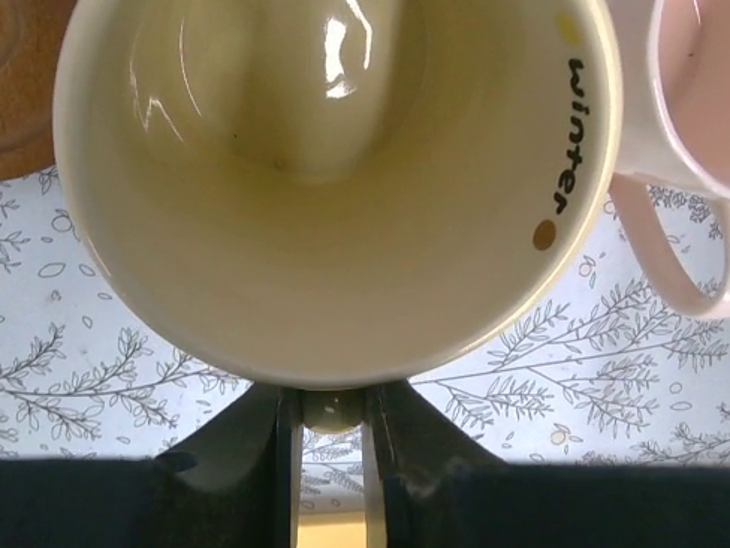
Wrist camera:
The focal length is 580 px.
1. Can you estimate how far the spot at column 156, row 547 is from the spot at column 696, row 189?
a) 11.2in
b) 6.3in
b
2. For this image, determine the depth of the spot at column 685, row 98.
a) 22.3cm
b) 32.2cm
a
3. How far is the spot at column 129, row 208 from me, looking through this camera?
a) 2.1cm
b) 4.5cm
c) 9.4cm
c
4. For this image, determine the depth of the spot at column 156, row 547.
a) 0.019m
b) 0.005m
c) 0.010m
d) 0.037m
d
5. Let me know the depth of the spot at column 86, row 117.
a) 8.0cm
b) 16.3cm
a
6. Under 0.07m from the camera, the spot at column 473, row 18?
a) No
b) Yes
a
